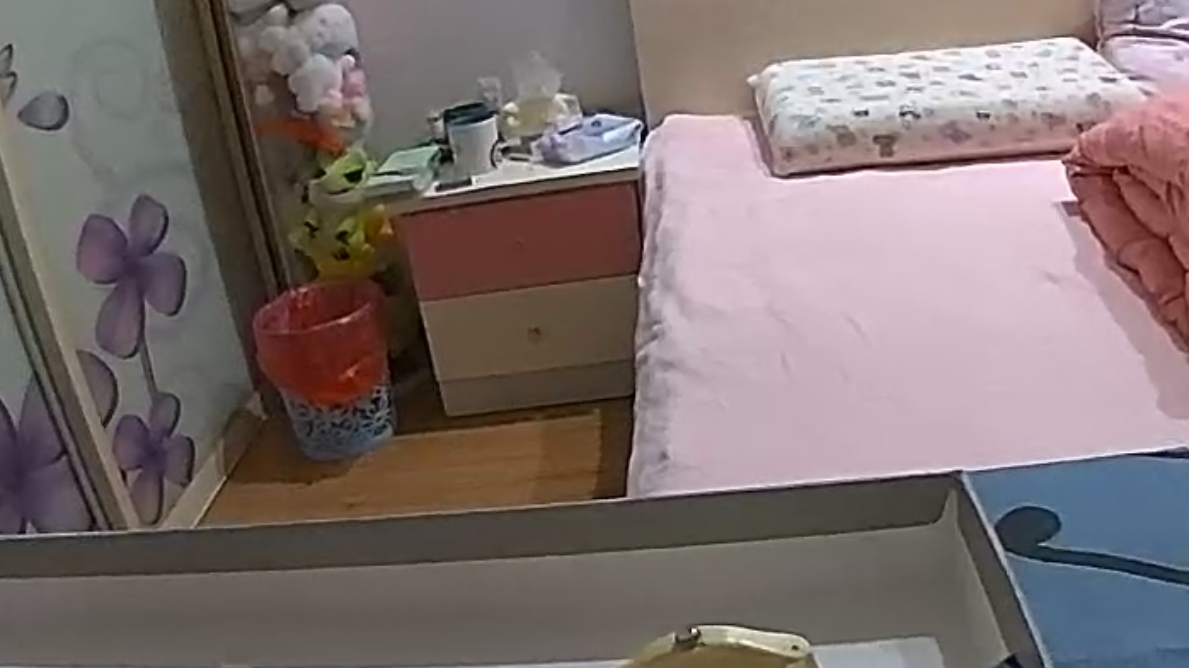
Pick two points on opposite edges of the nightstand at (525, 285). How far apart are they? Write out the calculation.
Actual span ≈ 47.6 cm
Opposite edges: (512, 160), (539, 406)
Span in the image = √((539 - 512)² + (406 - 160)²) = 247 px
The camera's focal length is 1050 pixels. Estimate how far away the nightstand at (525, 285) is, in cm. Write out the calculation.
Depth = focal length · actual span / span in the image = 1050 · 47.6 / 247 = 202.3 cm
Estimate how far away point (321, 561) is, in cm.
28.6
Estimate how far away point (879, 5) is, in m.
1.925
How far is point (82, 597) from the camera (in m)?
0.295
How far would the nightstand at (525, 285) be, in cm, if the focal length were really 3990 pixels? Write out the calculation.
Depth = focal length · actual span / span in the image = 3990 · 47.6 / 247 = 768.9 cm
